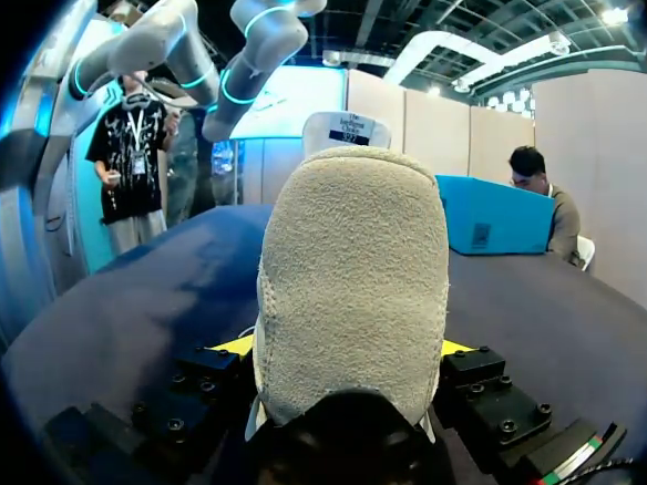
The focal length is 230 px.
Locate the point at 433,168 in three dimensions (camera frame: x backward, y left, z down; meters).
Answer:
(-2.084, -1.097, -0.756)

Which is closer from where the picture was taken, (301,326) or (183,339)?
(301,326)

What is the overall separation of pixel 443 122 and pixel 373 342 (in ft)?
8.43

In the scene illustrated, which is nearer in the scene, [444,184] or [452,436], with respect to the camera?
[452,436]

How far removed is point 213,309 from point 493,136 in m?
2.73

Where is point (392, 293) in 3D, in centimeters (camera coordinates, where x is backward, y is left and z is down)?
(-6.6, -2.0, 1.5)

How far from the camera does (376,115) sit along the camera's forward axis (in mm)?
1825

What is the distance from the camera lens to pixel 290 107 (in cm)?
159.6

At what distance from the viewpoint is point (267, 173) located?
200.8 cm

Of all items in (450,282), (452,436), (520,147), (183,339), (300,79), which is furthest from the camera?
(300,79)

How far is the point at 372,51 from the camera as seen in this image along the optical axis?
3653 millimetres

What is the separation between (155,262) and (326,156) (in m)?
0.35

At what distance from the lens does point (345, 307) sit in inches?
2.57

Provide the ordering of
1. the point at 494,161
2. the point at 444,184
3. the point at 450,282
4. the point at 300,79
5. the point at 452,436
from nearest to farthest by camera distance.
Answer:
1. the point at 452,436
2. the point at 450,282
3. the point at 444,184
4. the point at 300,79
5. the point at 494,161

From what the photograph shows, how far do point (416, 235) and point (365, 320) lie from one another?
3.1 cm

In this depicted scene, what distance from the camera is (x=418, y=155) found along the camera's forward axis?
6.711ft

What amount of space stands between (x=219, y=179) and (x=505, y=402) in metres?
2.33

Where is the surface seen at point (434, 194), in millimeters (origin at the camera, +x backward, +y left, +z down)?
(-73, -38, -17)

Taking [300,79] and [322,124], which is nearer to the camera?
[322,124]

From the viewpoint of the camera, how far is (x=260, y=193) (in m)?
2.06

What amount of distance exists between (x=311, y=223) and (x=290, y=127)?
1.82 metres

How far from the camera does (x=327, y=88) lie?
156.8cm

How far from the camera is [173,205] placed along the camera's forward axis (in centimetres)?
204.8
